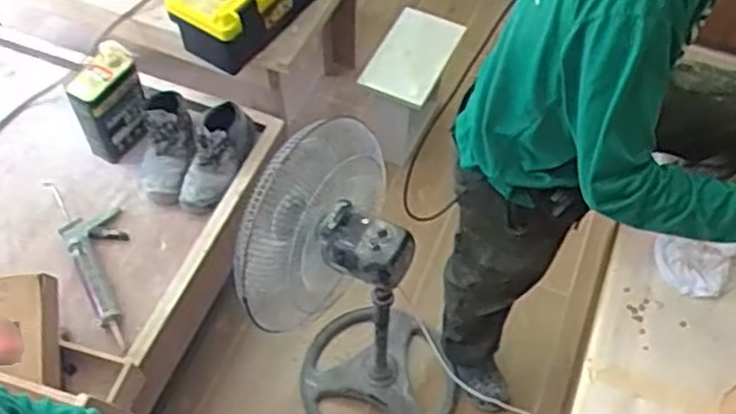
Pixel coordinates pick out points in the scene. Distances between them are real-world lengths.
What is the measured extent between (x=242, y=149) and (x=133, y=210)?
28.9 centimetres

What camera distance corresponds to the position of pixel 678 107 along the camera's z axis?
1365mm

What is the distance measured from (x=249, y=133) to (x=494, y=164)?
75.3 centimetres

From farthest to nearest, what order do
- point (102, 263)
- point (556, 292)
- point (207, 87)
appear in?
1. point (556, 292)
2. point (207, 87)
3. point (102, 263)

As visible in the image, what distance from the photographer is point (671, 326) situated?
1.21 metres

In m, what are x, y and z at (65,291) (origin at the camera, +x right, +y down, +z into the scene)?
(-0.641, 0.179, 1.598)

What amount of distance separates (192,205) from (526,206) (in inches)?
30.67

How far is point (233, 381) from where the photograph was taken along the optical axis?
1.95 meters

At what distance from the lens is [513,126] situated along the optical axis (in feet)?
3.79

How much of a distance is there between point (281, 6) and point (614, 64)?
37.08 inches

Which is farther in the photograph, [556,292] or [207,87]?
[556,292]

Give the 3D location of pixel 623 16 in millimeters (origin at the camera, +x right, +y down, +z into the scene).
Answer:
(296, -220, 872)

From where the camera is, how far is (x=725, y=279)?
1.23 metres

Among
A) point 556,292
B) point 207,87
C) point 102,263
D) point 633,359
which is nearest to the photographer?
point 633,359

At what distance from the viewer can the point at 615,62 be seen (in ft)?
2.96

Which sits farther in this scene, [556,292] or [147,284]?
[556,292]

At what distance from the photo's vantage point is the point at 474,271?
59.38 inches

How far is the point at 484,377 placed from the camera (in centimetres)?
194.3

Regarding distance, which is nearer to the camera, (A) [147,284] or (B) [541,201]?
(B) [541,201]

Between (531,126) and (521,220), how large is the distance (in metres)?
0.24

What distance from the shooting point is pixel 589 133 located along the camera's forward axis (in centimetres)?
96.2

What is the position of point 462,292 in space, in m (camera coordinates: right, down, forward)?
(0.205, 0.185, 1.634)

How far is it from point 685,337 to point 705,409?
127 millimetres
